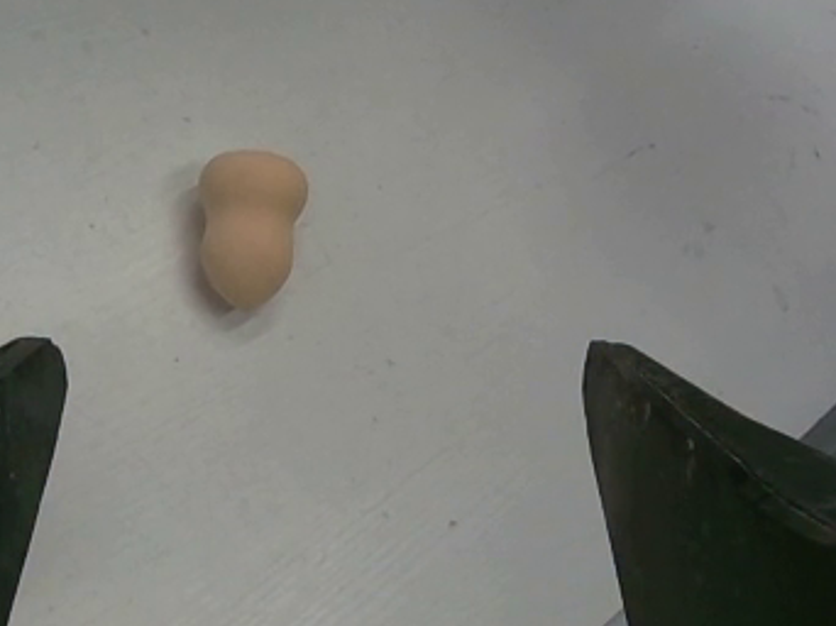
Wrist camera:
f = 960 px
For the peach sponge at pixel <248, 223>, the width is 3.2 centimeters.
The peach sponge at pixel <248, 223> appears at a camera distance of 33.1 centimeters.
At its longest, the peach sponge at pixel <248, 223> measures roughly 5.7 centimeters.
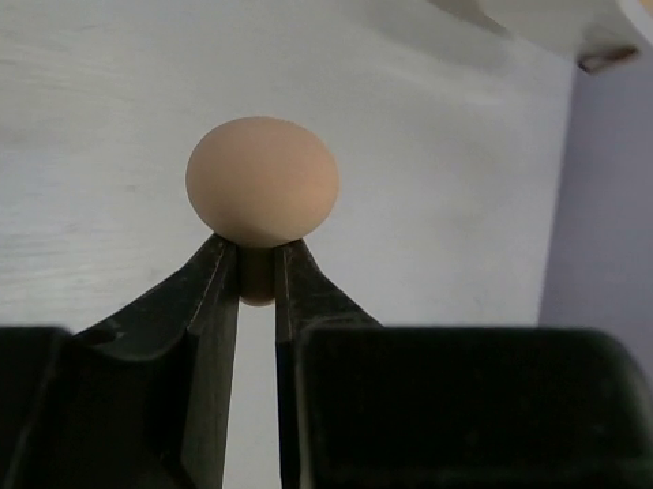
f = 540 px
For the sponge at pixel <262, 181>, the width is 3.8 centimeters.
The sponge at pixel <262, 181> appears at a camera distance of 12.4 centimeters.
